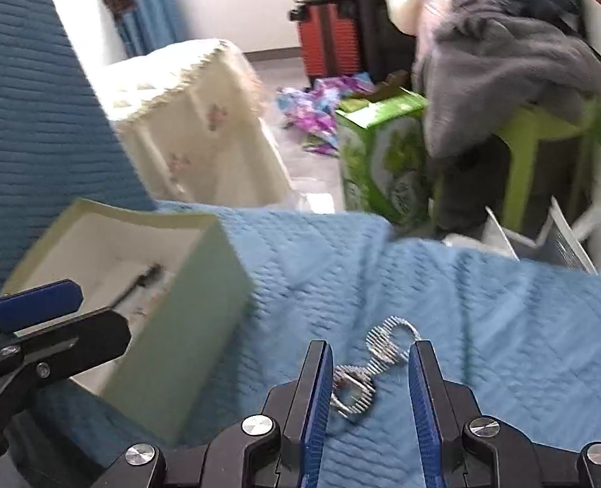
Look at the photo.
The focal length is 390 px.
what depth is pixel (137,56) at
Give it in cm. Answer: 207.4
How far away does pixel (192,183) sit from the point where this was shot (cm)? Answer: 69.3
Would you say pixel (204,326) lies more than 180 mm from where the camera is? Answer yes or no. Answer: Yes
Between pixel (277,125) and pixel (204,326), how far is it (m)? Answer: 1.302
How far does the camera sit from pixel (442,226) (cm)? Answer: 87.3
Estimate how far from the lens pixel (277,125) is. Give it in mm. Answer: 1502
